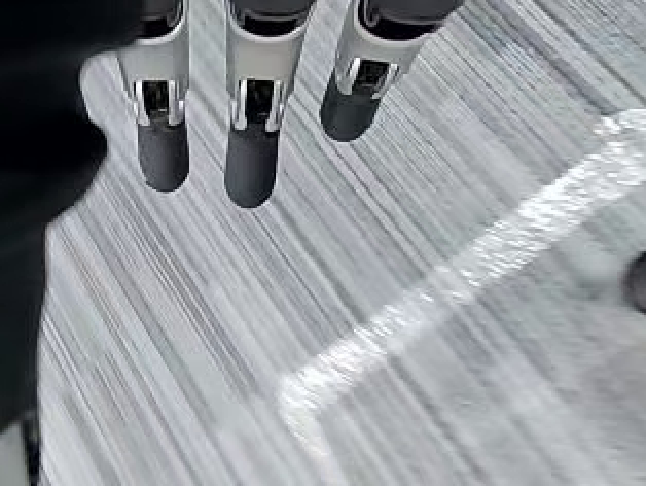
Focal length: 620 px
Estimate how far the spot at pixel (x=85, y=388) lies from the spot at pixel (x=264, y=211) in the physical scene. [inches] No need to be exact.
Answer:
14
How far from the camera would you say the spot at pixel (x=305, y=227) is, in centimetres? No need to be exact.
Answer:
64
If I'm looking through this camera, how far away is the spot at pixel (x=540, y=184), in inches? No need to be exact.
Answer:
22
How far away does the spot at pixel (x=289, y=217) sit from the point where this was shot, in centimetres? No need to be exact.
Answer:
65
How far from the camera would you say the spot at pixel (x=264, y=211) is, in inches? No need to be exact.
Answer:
26
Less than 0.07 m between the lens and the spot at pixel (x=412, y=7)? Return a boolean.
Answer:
False
